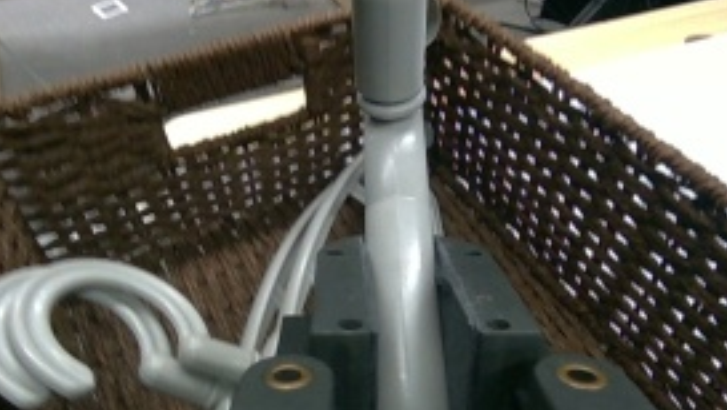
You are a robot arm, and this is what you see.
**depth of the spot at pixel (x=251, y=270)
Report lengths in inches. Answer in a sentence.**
Seen from the camera, the spot at pixel (x=251, y=270) lies at a depth of 13.0 in.

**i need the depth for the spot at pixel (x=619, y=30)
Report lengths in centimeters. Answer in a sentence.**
The camera is separated from the spot at pixel (x=619, y=30) by 61.5 cm.

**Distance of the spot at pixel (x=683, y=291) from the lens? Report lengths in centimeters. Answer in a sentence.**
The spot at pixel (x=683, y=291) sits 24.6 cm from the camera.

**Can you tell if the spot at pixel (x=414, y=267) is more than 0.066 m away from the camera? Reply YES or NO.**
YES.

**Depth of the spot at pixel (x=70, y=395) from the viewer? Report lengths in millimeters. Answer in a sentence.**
The spot at pixel (x=70, y=395) sits 160 mm from the camera.

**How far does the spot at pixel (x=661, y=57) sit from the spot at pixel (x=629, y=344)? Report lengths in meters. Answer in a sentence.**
The actual distance between the spot at pixel (x=629, y=344) and the spot at pixel (x=661, y=57) is close to 0.352 m.

